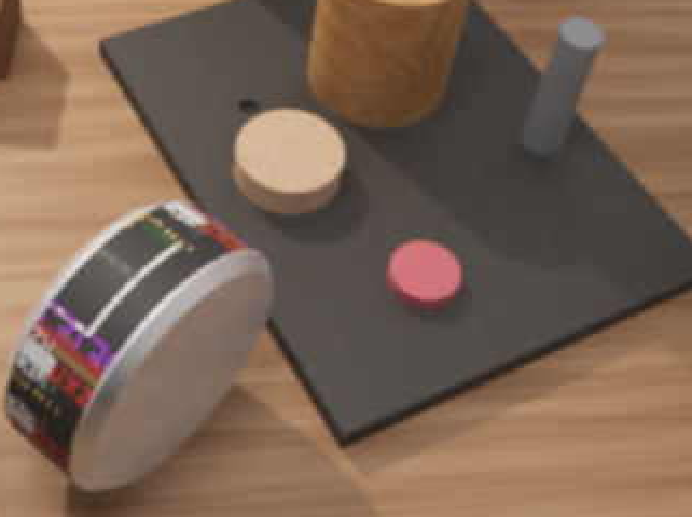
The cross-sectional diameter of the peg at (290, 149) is 0.039 m.
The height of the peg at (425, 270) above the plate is 0.006 m.
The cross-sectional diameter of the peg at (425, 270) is 0.024 m.
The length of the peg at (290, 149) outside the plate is 0.013 m.
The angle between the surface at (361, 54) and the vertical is 0°.
